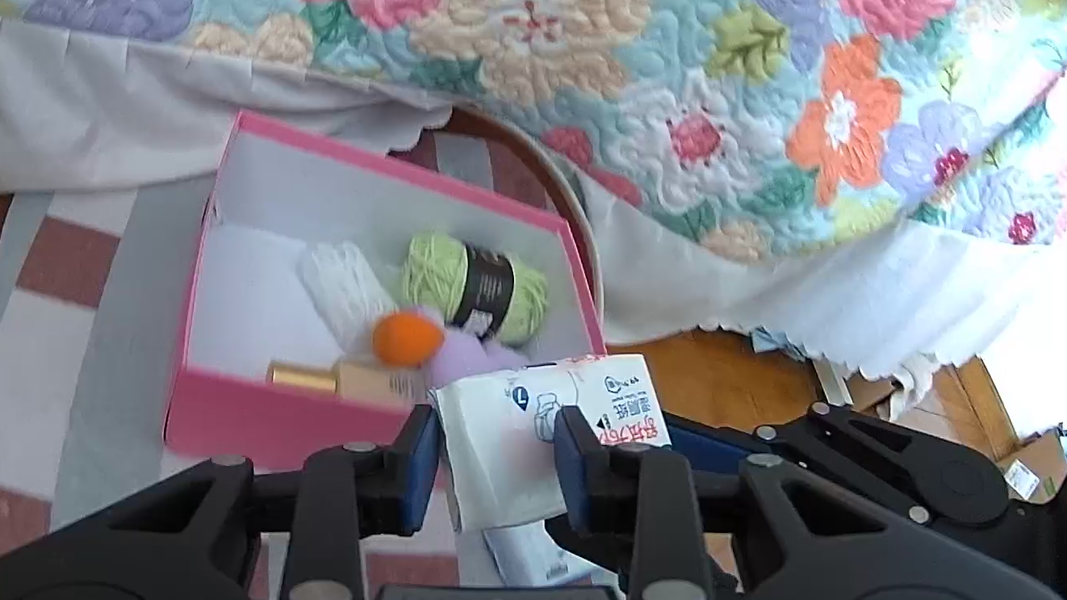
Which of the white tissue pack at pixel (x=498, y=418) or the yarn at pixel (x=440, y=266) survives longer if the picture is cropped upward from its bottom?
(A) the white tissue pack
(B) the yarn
B
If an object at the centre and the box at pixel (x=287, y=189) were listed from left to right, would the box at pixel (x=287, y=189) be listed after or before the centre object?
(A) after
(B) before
B
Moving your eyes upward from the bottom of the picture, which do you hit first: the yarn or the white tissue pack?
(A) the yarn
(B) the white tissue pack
B
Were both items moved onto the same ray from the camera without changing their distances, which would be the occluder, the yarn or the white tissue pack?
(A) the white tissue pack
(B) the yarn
A
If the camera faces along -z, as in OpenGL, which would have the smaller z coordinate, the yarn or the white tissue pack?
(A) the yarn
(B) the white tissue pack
A
